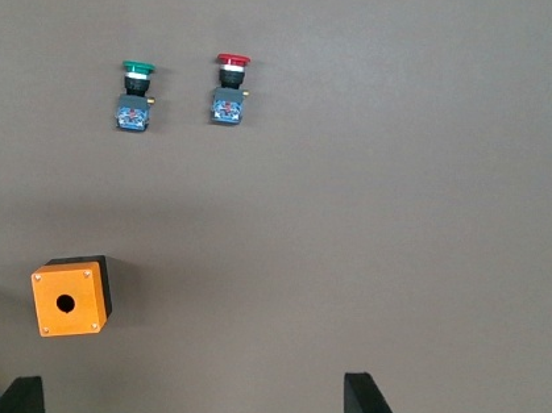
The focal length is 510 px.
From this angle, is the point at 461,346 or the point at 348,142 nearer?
the point at 348,142

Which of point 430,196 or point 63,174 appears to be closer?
point 63,174

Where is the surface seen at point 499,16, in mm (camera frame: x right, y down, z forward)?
(260, -223, 615)

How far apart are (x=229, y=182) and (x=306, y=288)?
6.59 inches

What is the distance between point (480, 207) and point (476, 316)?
0.467 feet

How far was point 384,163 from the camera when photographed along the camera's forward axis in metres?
0.635

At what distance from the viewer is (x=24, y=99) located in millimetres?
587

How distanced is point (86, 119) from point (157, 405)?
386 millimetres

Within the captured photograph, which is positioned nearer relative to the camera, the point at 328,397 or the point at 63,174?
the point at 63,174

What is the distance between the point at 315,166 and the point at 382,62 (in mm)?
145

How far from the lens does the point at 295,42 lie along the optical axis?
1.973 ft

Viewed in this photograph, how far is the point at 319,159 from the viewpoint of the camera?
0.628 m

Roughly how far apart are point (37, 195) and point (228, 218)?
24.0 cm

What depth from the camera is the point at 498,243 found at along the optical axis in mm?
664

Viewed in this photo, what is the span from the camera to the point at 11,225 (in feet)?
2.008

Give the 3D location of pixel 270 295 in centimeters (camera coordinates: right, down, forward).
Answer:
(-0.8, 11.3, 65.4)

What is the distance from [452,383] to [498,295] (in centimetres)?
13.1

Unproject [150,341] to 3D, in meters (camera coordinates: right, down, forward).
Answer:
(-0.163, 0.175, 0.653)

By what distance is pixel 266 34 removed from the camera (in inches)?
23.52

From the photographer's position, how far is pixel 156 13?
58.3 centimetres

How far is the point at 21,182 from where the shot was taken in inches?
23.78
